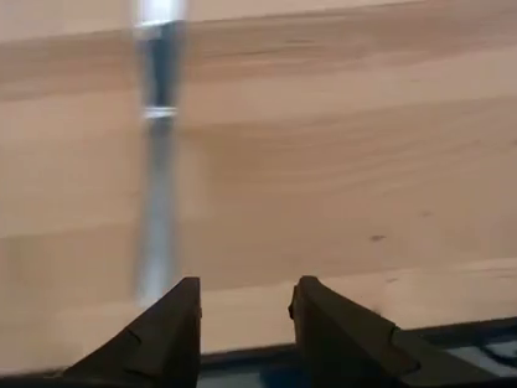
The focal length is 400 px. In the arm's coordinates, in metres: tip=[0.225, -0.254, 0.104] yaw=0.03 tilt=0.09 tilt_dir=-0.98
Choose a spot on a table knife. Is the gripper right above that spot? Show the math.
Table knife: at (159, 186)
Where the gripper would land: (215, 178)
Offset right in the picture ≈ -0.029 m
Offset up in the picture ≈ -0.004 m
Picture right, in the arm's axes = (cos(yaw), sin(yaw)) = (cos(0.03), sin(0.03)) = (1.000, 0.030)
Picture up, in the arm's axes = (-sin(yaw), cos(yaw)) = (-0.030, 1.000)
Move = offset right · picture right + offset up · picture up = -0.029 · (1.000, 0.030) + (-0.004) · (-0.030, 1.000) = (-0.029, -0.005) m
New position = tip + move = (0.225, -0.254) + (-0.029, -0.005) = (0.196, -0.259) m
Distance to move = √((-0.029)² + (-0.005)²) = 0.029 m
Lined up (within 0.02 m)? 0.029 ≥ 0.02, so no
